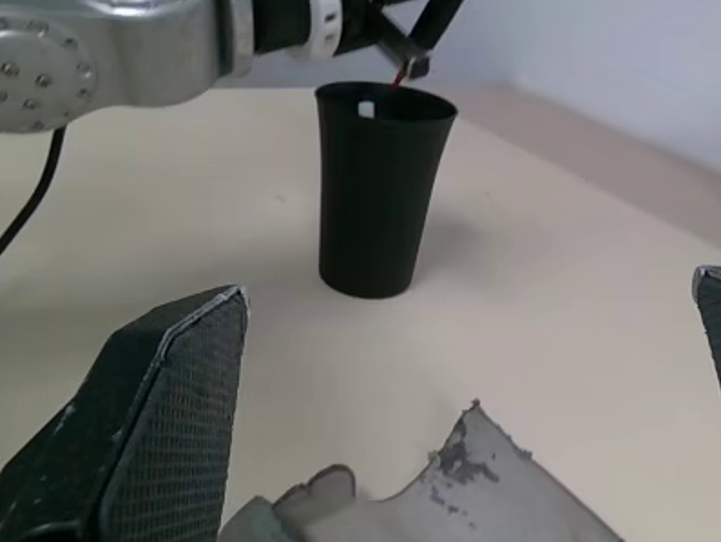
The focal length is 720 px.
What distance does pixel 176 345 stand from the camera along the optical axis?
78 mm

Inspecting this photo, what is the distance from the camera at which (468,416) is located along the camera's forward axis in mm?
302

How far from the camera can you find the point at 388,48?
1.142 ft

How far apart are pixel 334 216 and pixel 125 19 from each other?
182 mm

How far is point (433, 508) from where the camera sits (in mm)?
292

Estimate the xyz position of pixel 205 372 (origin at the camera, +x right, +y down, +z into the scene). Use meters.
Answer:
(-0.018, 0.012, 0.086)

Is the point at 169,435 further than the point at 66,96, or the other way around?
the point at 66,96

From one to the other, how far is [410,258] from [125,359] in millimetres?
376

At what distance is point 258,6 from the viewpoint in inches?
11.72

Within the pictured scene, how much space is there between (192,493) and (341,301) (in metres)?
0.358

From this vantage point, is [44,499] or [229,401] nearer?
[44,499]

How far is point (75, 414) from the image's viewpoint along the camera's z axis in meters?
0.068

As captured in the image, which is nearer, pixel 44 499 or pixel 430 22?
pixel 44 499

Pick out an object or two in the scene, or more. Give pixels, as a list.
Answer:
- black cup (379, 185)

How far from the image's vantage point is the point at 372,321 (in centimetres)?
42.2

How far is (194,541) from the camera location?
0.079 meters

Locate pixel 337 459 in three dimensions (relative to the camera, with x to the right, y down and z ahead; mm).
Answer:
(-9, 82, 317)
